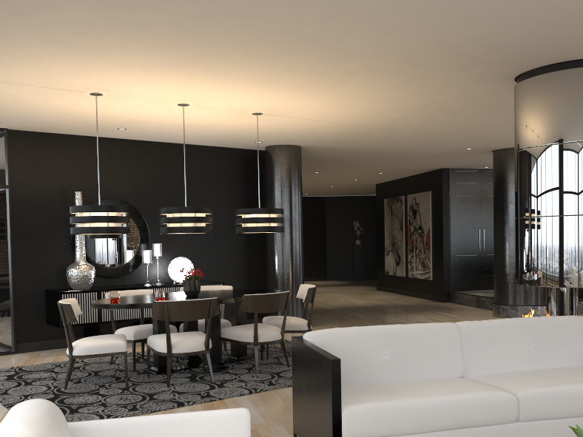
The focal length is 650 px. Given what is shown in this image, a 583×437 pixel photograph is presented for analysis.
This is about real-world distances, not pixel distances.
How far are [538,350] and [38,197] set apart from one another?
21.1 ft

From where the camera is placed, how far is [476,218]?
526 inches

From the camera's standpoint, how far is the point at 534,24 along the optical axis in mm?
4432

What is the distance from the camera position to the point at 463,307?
475 inches

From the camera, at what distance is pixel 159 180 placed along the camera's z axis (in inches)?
363

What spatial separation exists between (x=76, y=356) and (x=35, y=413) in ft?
14.0

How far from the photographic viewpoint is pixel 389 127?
838 centimetres

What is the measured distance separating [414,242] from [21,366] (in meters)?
9.34

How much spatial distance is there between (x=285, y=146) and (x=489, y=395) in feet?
22.3

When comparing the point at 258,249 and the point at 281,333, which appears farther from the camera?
the point at 258,249

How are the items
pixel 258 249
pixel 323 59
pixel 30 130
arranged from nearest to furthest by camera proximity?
pixel 323 59, pixel 30 130, pixel 258 249

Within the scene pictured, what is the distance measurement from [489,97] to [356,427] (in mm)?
4572

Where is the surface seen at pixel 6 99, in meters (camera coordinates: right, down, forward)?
(-2.75, -1.14, 6.48)

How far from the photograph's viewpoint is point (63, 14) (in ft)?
13.6

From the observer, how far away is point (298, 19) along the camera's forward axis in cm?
428

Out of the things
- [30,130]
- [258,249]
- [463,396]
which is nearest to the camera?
[463,396]

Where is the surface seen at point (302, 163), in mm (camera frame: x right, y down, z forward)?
(213, -1007, 12042)

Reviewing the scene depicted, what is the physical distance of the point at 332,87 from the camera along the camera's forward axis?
616 centimetres

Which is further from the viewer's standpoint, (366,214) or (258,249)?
(366,214)

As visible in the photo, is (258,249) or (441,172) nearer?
(258,249)

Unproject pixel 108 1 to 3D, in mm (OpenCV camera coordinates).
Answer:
(-1066, -1259, 3942)

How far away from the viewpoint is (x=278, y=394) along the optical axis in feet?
18.2

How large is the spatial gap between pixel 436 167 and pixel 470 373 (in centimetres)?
965
